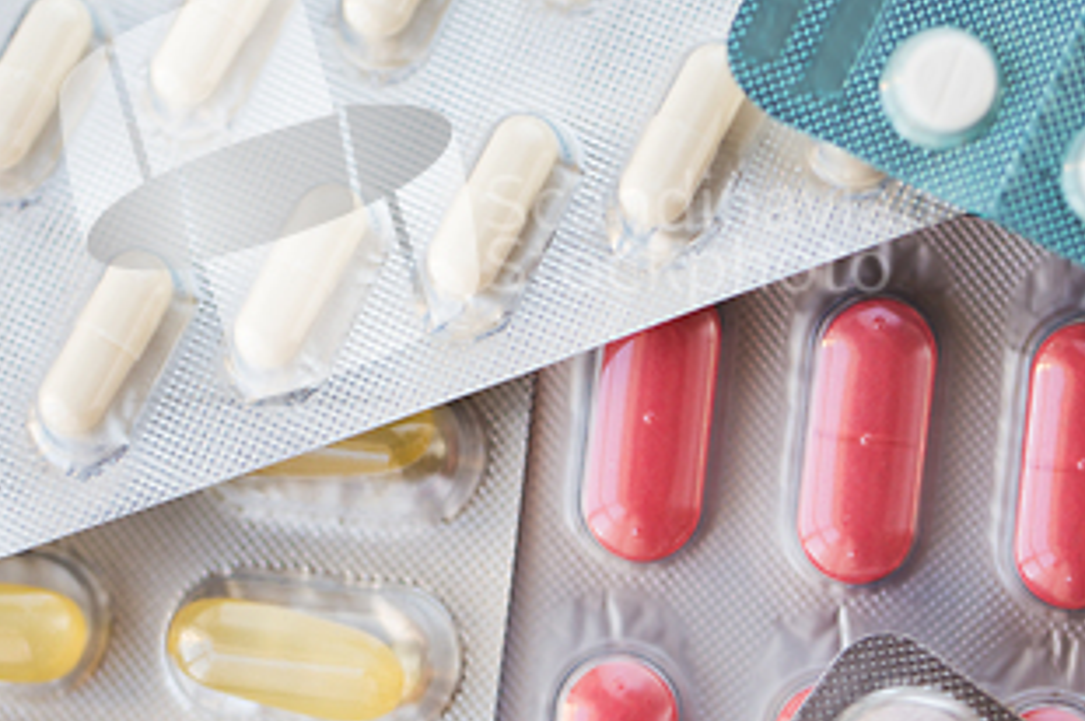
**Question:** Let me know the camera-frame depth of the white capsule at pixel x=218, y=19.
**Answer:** About 14 centimetres from the camera.

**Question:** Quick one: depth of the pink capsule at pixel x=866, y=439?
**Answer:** Around 15 centimetres.

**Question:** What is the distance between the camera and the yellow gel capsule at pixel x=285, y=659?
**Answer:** Somewhere near 15 centimetres.

